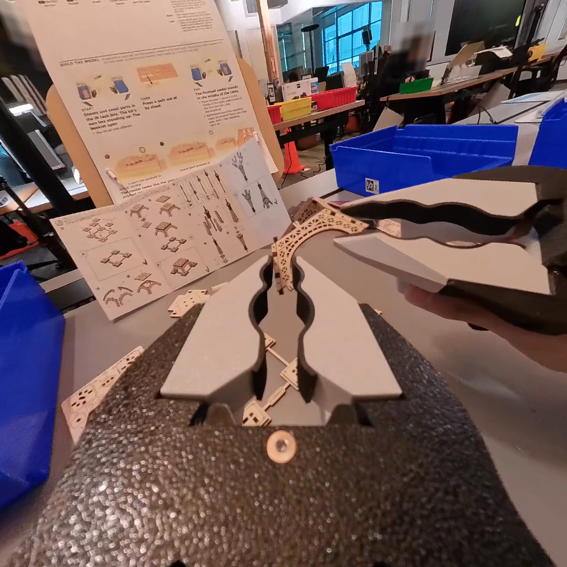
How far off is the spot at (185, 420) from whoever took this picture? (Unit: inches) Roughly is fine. 2 inches.
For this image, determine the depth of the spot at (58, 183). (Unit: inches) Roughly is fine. 24 inches.
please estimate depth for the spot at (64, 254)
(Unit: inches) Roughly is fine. 56 inches.
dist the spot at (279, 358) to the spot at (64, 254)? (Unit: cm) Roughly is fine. 176 centimetres.
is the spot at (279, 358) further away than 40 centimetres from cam No.
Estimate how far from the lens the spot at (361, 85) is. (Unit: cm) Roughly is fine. 415 centimetres.
